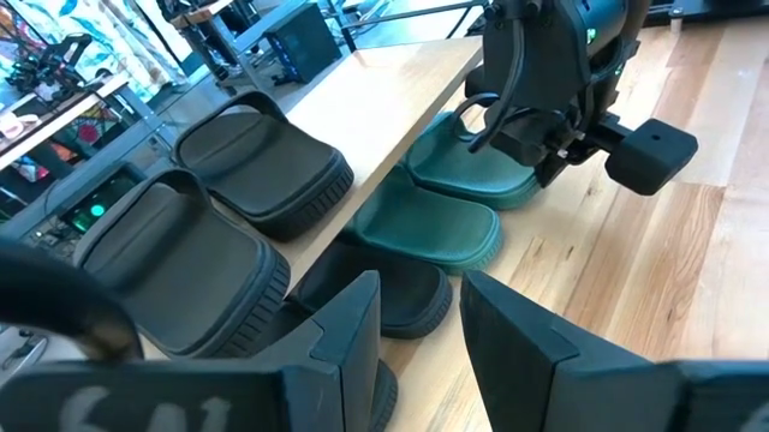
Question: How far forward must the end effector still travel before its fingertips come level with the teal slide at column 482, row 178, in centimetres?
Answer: 32.4 cm

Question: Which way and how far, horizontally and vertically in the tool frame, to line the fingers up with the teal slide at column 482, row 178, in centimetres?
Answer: right by 9.4 cm, down by 4.8 cm

